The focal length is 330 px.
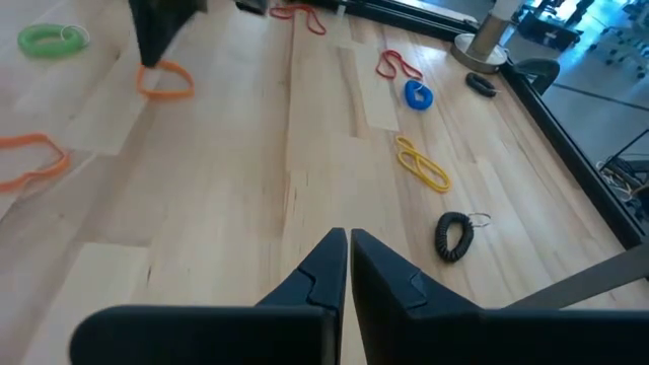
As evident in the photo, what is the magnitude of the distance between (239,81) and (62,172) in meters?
0.20

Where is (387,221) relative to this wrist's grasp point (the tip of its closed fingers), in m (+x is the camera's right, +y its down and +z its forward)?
(0.049, 0.015, 0.189)

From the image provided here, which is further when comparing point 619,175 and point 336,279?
point 619,175

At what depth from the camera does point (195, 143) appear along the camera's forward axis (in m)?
0.30

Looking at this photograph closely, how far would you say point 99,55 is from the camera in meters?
0.34

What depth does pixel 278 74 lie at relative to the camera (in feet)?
1.31

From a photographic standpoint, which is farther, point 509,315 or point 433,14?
point 433,14

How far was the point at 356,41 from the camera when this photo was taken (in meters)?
0.52

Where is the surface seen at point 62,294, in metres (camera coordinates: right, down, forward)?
(-0.155, 0.066, 0.194)

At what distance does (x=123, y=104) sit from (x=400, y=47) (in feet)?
1.42

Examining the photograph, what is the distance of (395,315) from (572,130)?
311.0 centimetres

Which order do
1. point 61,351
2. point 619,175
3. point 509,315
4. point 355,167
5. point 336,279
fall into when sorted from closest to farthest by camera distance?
1. point 509,315
2. point 336,279
3. point 61,351
4. point 355,167
5. point 619,175

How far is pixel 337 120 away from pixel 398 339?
33.0cm

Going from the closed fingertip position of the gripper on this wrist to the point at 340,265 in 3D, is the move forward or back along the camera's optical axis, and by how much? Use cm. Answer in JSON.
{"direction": "back", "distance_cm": 3.2}

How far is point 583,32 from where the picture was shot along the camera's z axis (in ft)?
11.91

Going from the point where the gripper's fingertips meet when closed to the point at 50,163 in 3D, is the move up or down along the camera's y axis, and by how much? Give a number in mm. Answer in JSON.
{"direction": "up", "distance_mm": 34}

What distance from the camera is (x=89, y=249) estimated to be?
0.21 meters

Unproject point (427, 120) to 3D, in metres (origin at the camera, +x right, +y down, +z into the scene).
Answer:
(0.137, -0.084, 0.426)

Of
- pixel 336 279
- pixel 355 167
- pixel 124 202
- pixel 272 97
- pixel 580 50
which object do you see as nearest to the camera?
pixel 336 279

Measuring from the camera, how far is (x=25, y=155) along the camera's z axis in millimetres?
245

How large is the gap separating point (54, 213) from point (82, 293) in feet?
0.21

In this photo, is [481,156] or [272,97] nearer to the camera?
[272,97]

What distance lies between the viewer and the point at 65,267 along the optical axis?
0.20m

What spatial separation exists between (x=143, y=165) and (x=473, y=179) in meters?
0.33

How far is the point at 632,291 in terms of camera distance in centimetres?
32.4

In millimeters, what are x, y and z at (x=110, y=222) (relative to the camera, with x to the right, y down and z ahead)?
(-150, 27, 229)

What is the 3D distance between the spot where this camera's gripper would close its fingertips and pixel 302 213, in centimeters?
17.2
